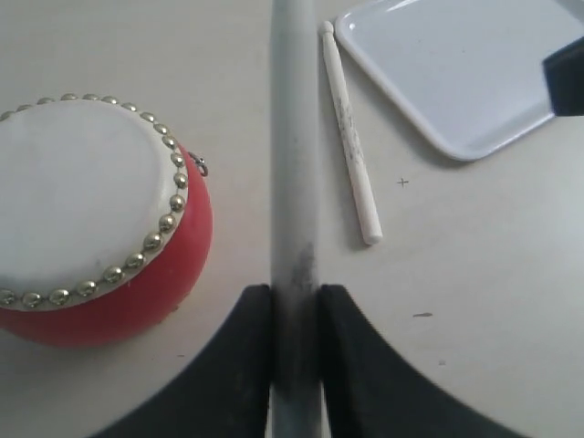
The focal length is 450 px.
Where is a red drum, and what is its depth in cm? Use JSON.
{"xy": [106, 221], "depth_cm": 21.7}
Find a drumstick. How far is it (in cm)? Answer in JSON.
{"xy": [371, 233], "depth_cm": 33.5}
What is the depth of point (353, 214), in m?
0.346
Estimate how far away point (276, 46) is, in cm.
12.1
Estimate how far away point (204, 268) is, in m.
0.318
